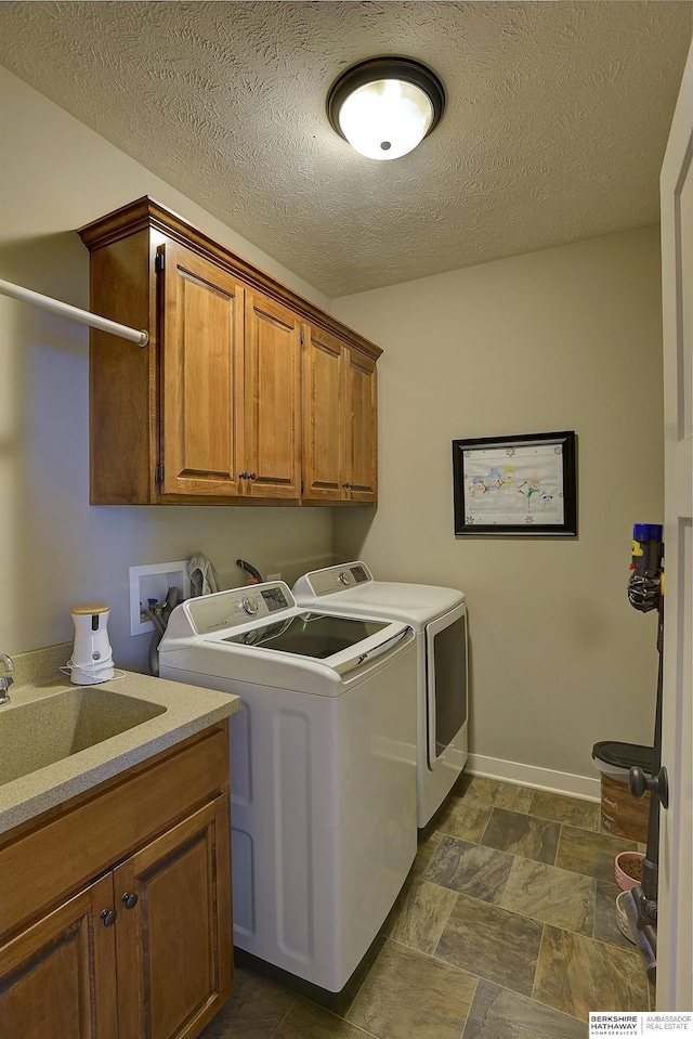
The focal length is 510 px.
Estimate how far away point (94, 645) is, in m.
1.497
